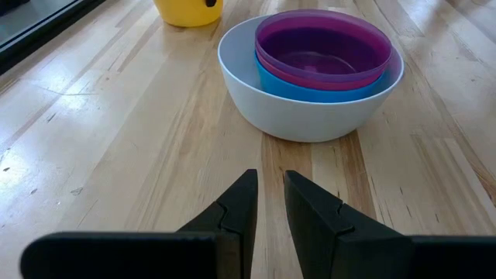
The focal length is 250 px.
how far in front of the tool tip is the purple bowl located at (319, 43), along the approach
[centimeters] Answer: 20.0 centimeters
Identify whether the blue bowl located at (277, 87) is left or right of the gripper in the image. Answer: Right
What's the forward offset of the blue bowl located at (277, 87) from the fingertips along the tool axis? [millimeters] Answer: 109 millimeters
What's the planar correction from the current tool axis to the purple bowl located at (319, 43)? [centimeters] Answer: Right: 6.6 centimeters and up: 6.3 centimeters
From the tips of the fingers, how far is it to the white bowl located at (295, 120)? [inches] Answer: 3.6 inches
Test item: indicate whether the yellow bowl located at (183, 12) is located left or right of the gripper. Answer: Left
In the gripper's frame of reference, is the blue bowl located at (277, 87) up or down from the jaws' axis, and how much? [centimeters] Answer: Up: 2.7 centimeters
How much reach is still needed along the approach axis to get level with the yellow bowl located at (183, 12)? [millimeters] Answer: 319 millimeters
